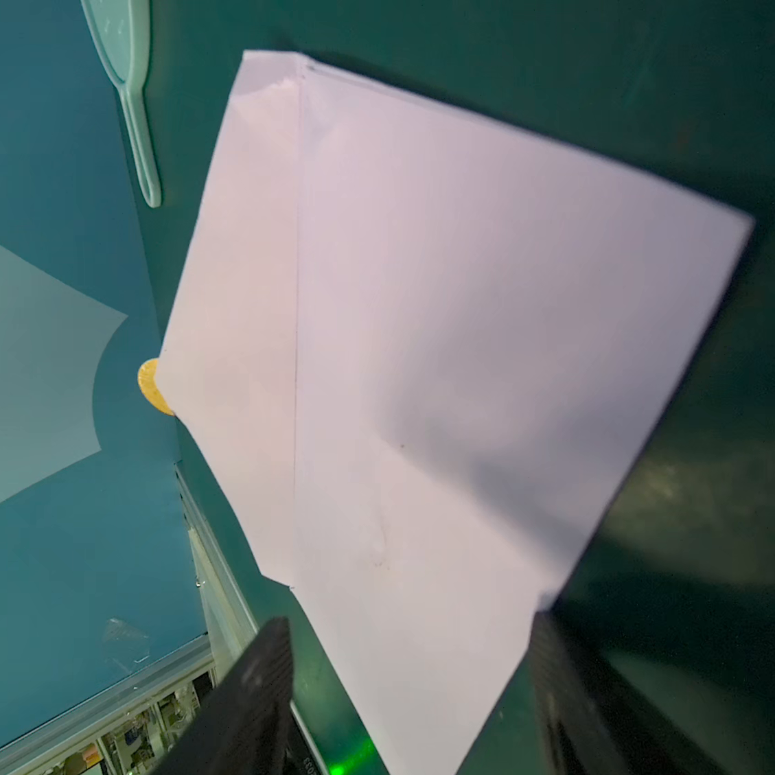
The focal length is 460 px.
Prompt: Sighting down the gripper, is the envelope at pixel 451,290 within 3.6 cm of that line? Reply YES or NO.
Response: NO.

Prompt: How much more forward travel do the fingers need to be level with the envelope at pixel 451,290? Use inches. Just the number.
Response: 1.2

